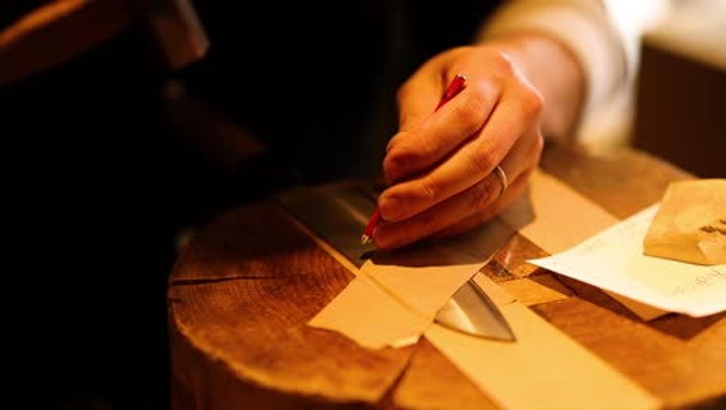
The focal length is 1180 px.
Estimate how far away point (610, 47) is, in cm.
88.5
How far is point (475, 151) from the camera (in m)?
0.667
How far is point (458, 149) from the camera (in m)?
0.668
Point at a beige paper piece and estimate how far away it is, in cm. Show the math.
Pixel: (408, 288)
Opposite edges: (314, 326), (511, 229)
Span in the image = √((511 - 314)² + (326 - 229)²) = 220 px
Real span ≈ 12.2 cm
Depth = focal length × real span / span in the image = 1180 × 12.2 / 220 = 65.4 cm
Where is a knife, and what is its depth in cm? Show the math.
Pixel: (345, 239)
Opposite edges: (286, 190), (515, 339)
Span in the image = √((515 - 286)² + (339 - 190)²) = 273 px
Real span ≈ 16.9 cm
Depth = focal length × real span / span in the image = 1180 × 16.9 / 273 = 73.0 cm
